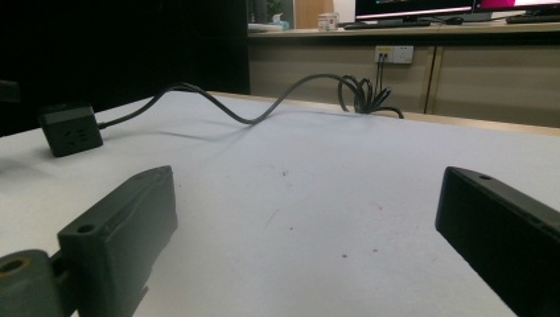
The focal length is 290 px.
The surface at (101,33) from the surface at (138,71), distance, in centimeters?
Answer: 16.2 centimeters
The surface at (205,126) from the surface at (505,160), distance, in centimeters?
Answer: 38.3 centimeters
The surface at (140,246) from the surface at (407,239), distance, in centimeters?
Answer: 18.3 centimeters
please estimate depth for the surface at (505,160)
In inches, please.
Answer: 11.4 inches
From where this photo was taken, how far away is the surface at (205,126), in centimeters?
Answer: 44.7 centimeters
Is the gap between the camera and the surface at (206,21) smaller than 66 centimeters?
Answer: no
